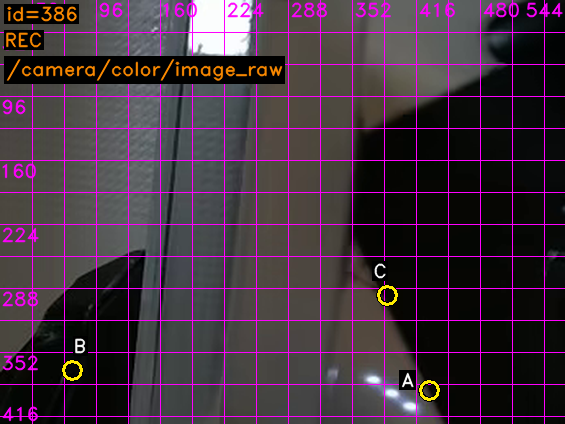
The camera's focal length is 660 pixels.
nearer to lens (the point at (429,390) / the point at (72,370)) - The point at (72,370).
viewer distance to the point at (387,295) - 0.783 meters.
